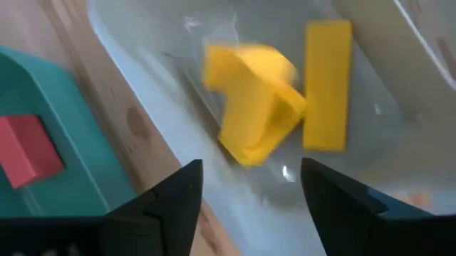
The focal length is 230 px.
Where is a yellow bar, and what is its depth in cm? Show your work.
Pixel: (327, 85)
Edge pixels: (325, 150), (329, 20)
Size in the image = sqrt((329 - 325)^2 + (150 - 20)^2) = 130 px
Actual size: about 9.2 cm
Depth = focal length * actual size / size in the image = 230 * 9.2 / 130 = 16.3 cm
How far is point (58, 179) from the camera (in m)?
0.23
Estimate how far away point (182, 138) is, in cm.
13.8
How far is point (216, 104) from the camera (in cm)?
20.1
